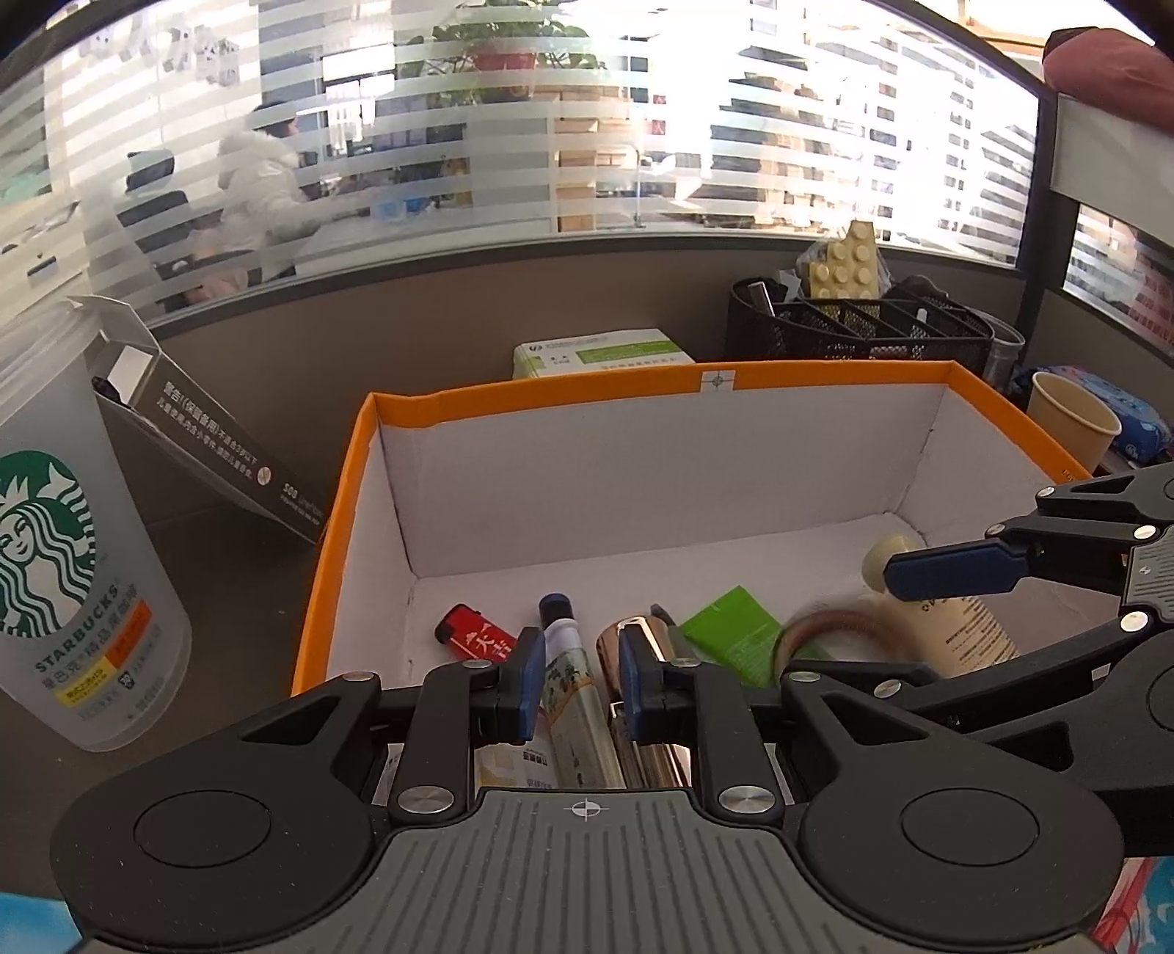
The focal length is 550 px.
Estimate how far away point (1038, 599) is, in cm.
19.0
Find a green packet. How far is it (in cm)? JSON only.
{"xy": [735, 632], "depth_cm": 22.9}
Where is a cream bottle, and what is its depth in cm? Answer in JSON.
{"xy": [961, 632], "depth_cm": 16.9}
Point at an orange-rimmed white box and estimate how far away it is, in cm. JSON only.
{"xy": [558, 393], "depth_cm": 21.0}
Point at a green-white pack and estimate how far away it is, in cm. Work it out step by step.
Pixel: (601, 352)
Opposite edges: (513, 360), (677, 345)
Size in pixels = sqrt((677 - 513)^2 + (360 - 345)^2) = 165 px
Actual size: about 9.9 cm
Distance from the camera = focal length * actual size / size in pixels = 550 * 9.9 / 165 = 33.0 cm
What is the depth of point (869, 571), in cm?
20.6
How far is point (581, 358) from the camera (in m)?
0.305
